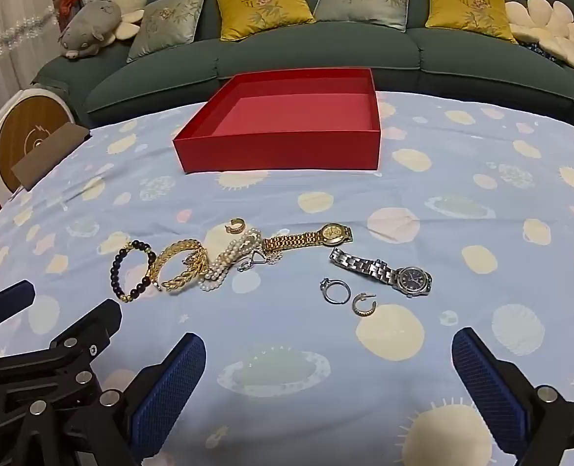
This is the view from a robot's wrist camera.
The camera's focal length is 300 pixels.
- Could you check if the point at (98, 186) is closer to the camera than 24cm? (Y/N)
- N
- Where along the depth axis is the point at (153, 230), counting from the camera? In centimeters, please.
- roughly 30.4cm
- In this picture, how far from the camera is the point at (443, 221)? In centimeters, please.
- roughly 25.3cm
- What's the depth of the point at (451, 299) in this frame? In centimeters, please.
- roughly 20.0cm
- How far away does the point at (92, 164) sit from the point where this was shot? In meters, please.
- roughly 0.459m
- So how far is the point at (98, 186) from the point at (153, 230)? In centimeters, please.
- roughly 19.1cm
